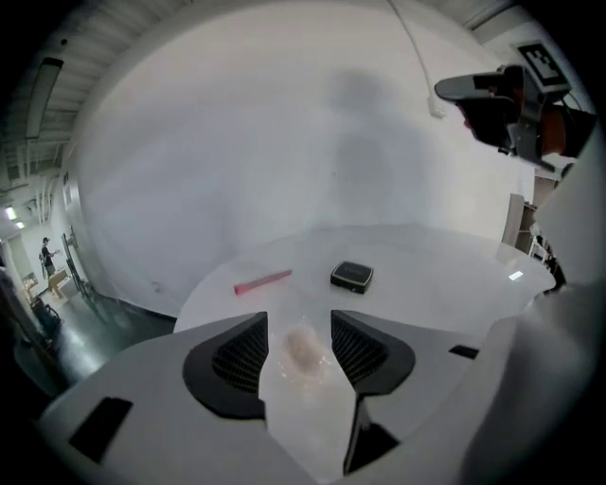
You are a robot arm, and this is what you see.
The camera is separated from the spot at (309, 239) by 49.8 centimetres.
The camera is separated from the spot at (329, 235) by 51.8 centimetres.
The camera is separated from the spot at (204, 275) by 72.9 centimetres.
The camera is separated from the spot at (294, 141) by 48.2 centimetres.
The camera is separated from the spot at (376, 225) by 57.2 centimetres.
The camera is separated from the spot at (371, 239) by 44.8 centimetres.
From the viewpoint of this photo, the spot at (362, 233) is 50.5 centimetres away.
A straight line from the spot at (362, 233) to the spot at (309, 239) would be 19.9 centimetres long.
